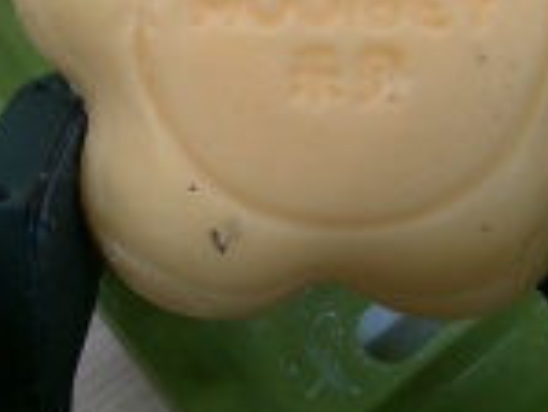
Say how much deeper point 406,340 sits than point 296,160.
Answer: 0.071 metres
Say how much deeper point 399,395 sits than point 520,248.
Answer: 0.062 metres
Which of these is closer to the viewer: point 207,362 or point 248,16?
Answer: Point 248,16
